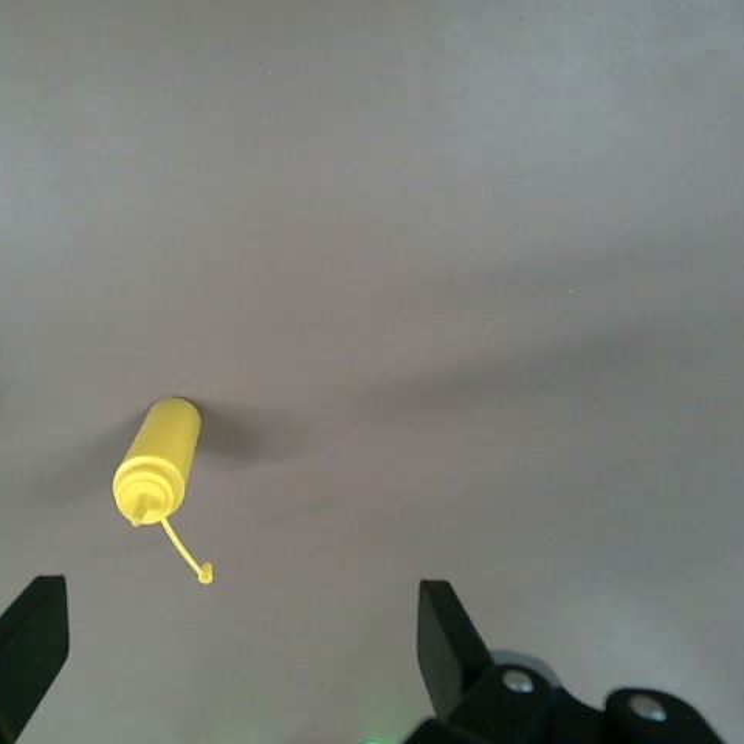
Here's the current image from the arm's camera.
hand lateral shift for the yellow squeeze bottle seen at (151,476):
Left 7.6 centimeters.
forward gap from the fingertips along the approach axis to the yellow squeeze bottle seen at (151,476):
22.8 centimeters.
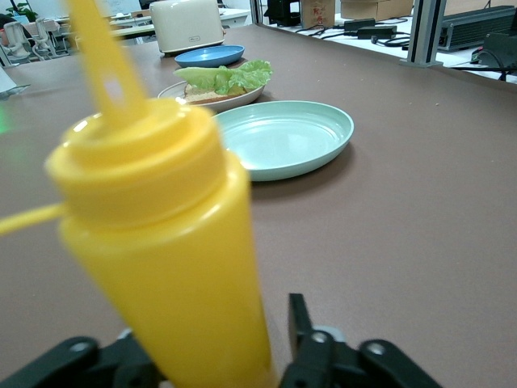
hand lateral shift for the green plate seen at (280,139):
Right 3.9 centimeters.
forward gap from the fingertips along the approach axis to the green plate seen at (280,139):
24.2 centimeters.
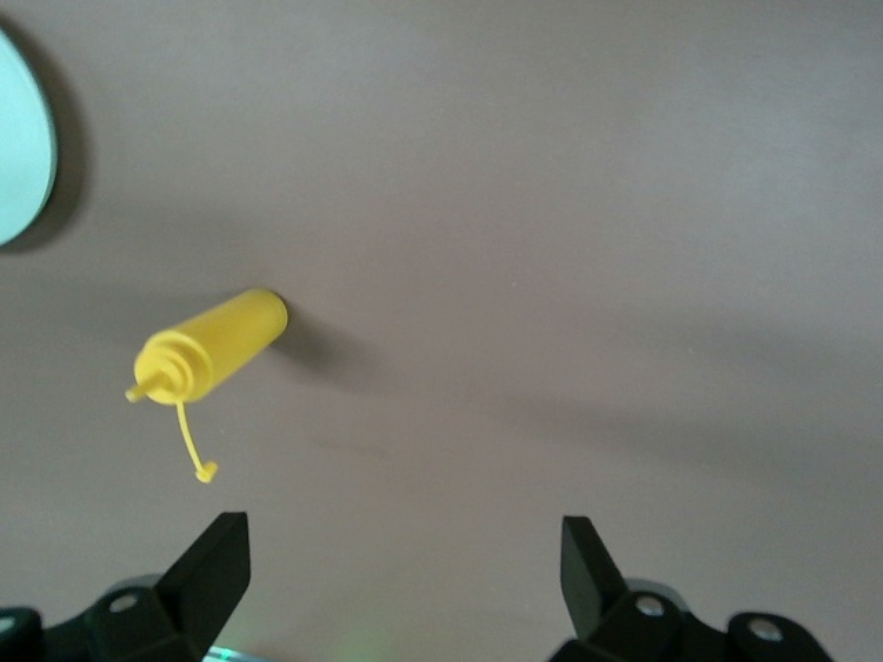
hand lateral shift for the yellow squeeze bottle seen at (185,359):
Left 14.7 centimeters.
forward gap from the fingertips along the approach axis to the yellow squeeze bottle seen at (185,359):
16.9 centimeters.
